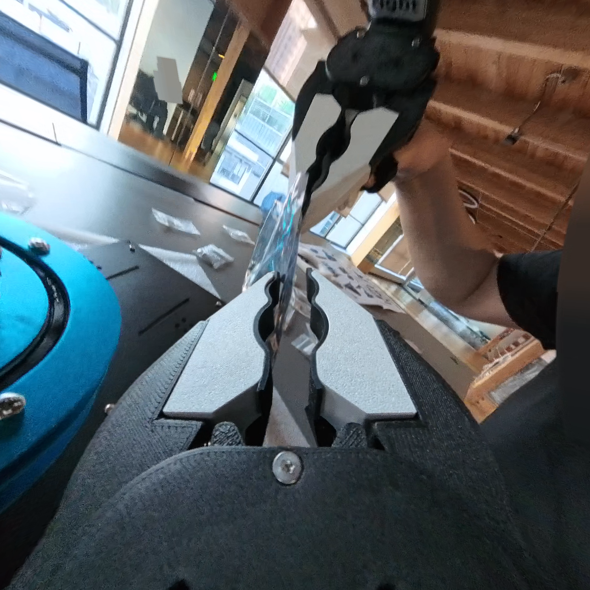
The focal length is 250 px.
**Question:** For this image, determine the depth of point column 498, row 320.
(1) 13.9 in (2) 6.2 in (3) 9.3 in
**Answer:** 1

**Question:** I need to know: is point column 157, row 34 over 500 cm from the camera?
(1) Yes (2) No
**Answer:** 2

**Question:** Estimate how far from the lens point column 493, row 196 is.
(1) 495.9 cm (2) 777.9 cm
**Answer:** 1

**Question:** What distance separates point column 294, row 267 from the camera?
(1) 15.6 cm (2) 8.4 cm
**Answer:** 1

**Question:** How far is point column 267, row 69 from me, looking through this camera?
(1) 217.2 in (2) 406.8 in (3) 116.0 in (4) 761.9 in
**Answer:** 3

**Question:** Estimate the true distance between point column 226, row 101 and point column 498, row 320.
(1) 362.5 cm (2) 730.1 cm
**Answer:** 1

